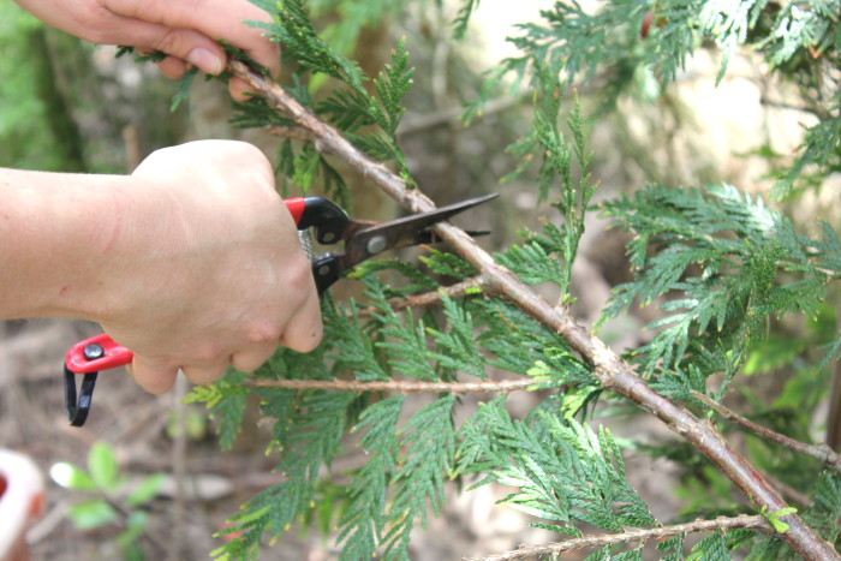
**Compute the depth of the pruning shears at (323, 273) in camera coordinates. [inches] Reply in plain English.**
16.3 inches.

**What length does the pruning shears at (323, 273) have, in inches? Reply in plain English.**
Estimated 7.2 inches.

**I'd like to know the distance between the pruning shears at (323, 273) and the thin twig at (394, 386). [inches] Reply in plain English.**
It's about 2.1 inches.

